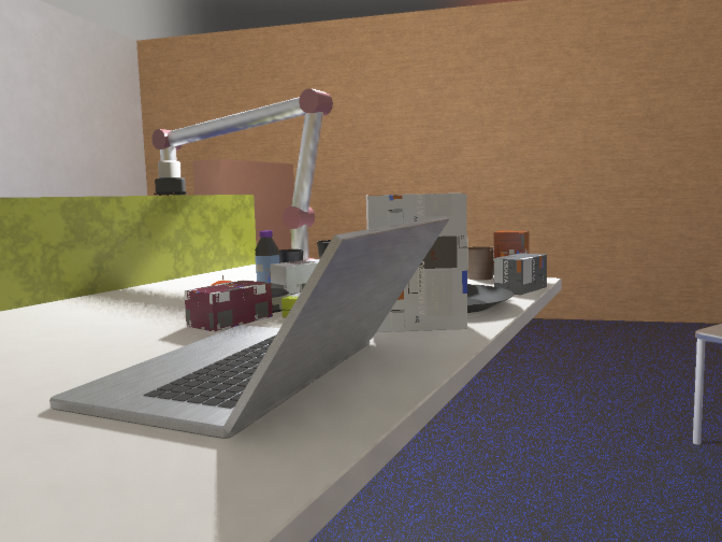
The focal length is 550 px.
the laptop at pixel <291, 361> z-depth = 51.8 cm.
camera proximity the box at pixel <521, 272> vs the cup at pixel <480, 262> = The box.
camera depth of the spot at <321, 365> = 63.3 cm.
depth to the spot at <681, 484> = 189.4 cm.
farther item, the spot at <217, 131> vs the spot at <19, 423> = The spot at <217, 131>.
depth order the spot at <302, 215> vs the spot at <380, 301> - farther = The spot at <302, 215>.
